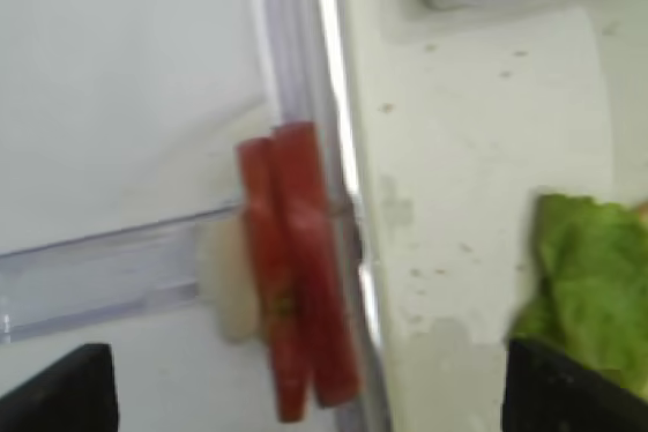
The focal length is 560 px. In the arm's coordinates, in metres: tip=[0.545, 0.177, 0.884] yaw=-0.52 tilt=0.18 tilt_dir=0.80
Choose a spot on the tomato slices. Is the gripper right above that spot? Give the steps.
Tomato slices: at (296, 312)
Going straight down, the gripper lands at: (302, 317)
Error right in the image ≈ -0.002 m
Error up in the image ≈ 0.000 m
Image right, in the arm's axes = (cos(yaw), sin(yaw)) = (cos(-0.52), sin(-0.52)) = (0.868, -0.497)
Image up, in the arm's axes = (-sin(yaw), cos(yaw)) = (0.497, 0.868)
Move = error right × image right + error up × image up = -0.002 × (0.868, -0.497) + 0.000 × (0.497, 0.868) = (-0.002, 0.001) m
Goal = tip + move = (0.545, 0.177) + (-0.002, 0.001) = (0.543, 0.178) m
Distance to move = √((-0.002)² + 0.001²) = 0.002 m
Lined up (within 0.02 m)? 0.002 < 0.02, so yes
